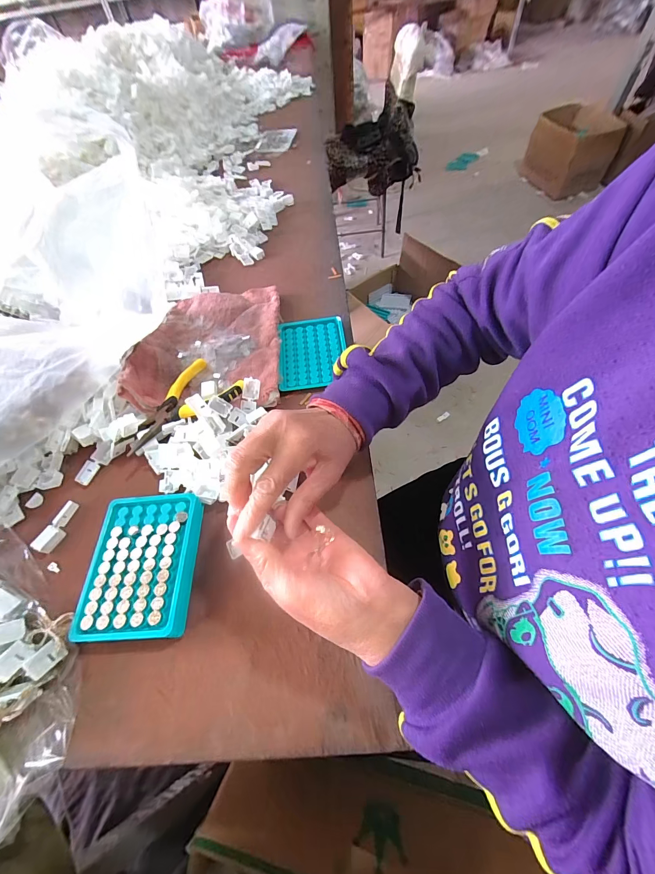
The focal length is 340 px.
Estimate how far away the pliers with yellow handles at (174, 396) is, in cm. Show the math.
Edges: (127, 452), (243, 386)
Actual span ≈ 16.5 cm
Span in pixels = sqrt((243 - 127)^2 + (452 - 386)^2) = 133 px
Depth = focal length * actual span / span in pixels = 340 * 16.5 / 133 = 42.2 cm
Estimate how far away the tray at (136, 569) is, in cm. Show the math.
Edges: (136, 497), (136, 641)
Actual span ≈ 14.1 cm
Span in pixels = 641 - 497 = 144 px
Depth = focal length * actual span / span in pixels = 340 * 14.1 / 144 = 33.3 cm
